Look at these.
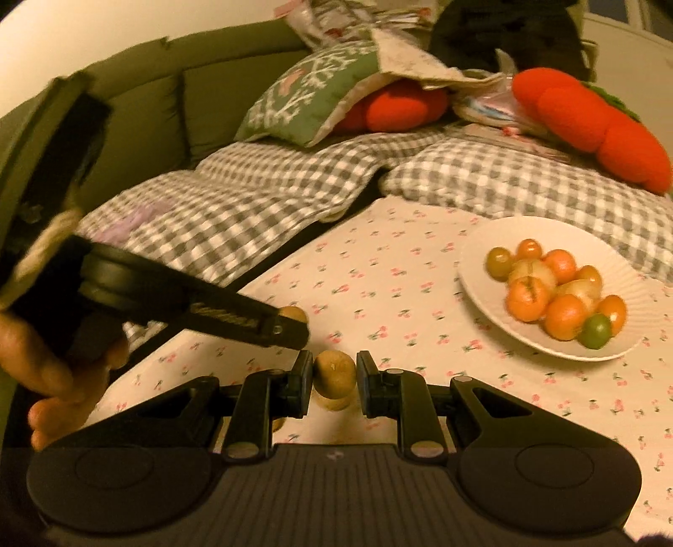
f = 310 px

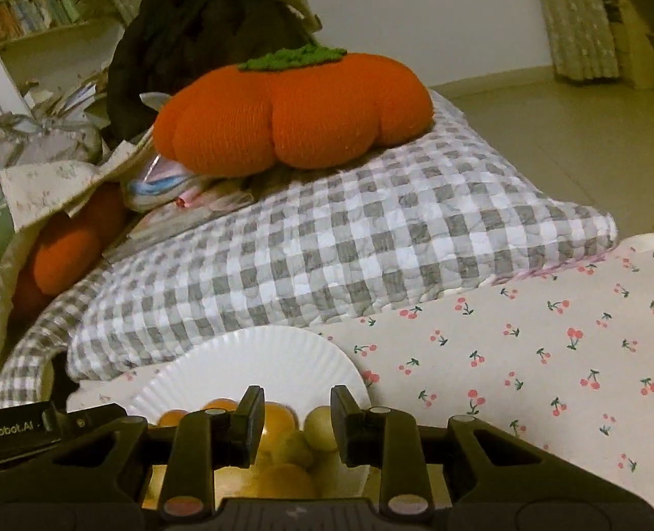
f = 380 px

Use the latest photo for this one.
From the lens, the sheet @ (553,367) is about 8.4 inches away.
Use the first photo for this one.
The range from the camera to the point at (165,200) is 19.8 inches.
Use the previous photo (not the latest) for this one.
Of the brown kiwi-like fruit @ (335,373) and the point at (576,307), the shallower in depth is the brown kiwi-like fruit @ (335,373).
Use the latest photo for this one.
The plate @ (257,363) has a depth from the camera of 10.6 inches.
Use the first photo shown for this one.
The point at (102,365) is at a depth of 4.6 inches.
